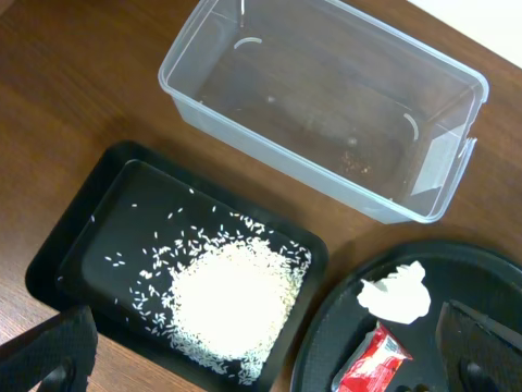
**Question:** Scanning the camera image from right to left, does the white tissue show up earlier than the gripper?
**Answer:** yes

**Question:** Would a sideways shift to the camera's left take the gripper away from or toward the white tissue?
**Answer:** away from

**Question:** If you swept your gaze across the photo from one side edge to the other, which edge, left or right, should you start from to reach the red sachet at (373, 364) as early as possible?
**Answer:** right

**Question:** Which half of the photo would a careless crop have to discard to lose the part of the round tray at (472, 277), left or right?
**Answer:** right

